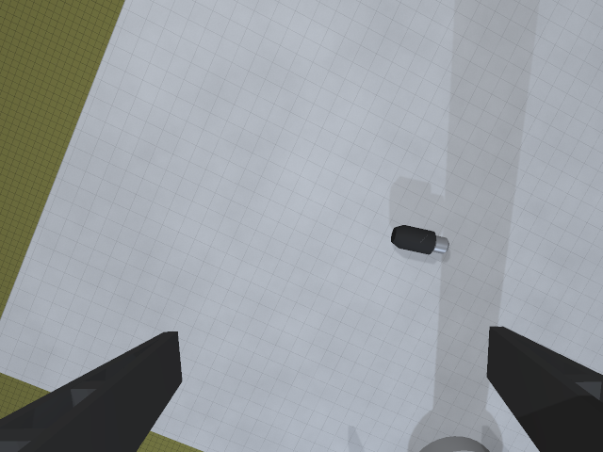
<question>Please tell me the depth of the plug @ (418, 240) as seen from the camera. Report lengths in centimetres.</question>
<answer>25.3 centimetres</answer>
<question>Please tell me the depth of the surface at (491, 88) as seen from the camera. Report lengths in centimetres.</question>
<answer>25.6 centimetres</answer>
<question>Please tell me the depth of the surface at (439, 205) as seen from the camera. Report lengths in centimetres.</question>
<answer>26.9 centimetres</answer>
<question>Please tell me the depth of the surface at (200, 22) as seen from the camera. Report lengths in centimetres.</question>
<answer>26.3 centimetres</answer>
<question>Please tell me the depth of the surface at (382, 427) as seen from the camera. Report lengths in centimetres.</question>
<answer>29.5 centimetres</answer>
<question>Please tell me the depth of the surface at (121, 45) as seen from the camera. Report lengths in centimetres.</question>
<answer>26.8 centimetres</answer>
